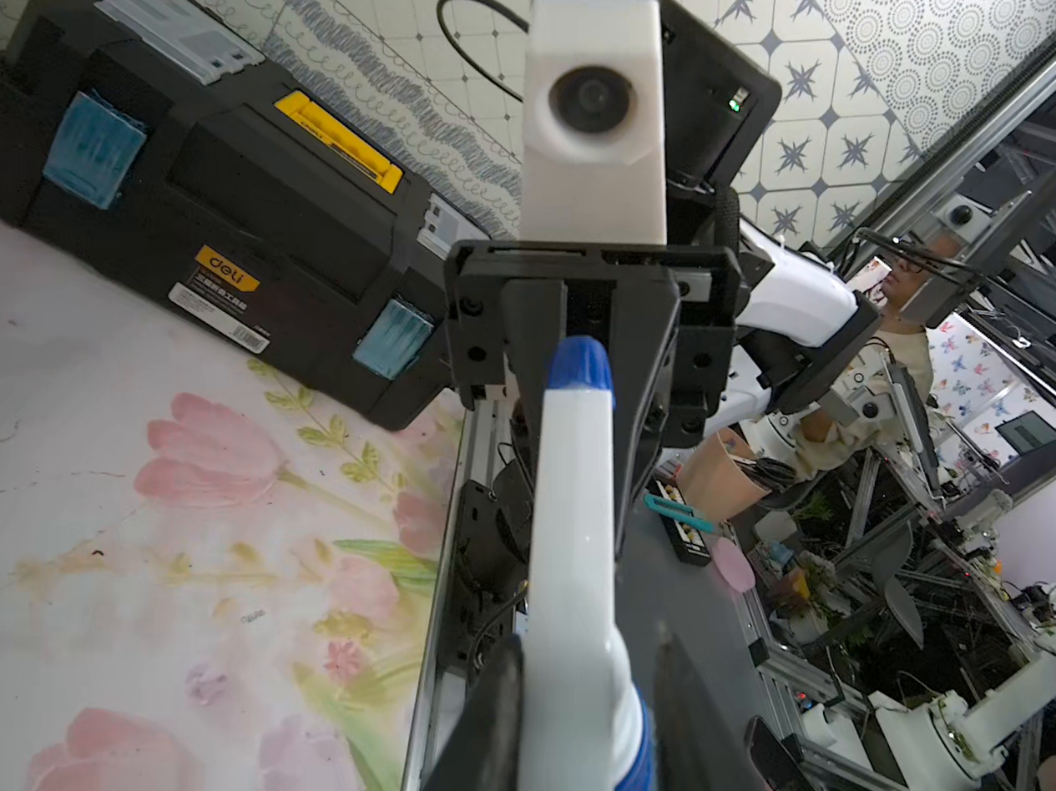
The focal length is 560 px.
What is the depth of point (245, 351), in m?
0.54
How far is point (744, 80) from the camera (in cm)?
22.5
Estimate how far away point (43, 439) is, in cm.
37.4
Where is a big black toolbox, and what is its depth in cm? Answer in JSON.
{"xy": [159, 152], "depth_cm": 43.2}
